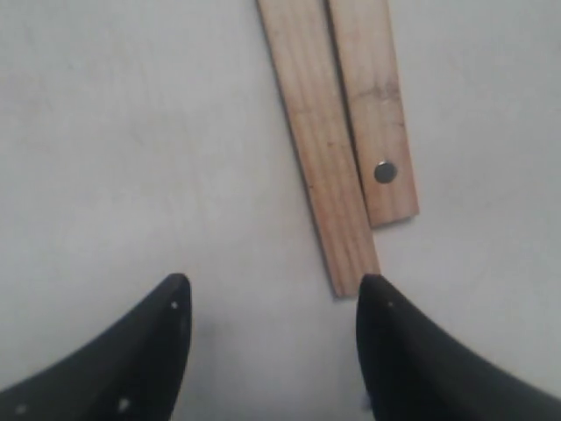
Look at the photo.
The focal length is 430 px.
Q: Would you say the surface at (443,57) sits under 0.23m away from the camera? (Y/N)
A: Y
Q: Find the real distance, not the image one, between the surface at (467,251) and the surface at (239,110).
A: approx. 0.096m
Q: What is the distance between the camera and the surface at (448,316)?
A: approx. 0.163m
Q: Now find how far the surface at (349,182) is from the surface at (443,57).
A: approx. 0.050m
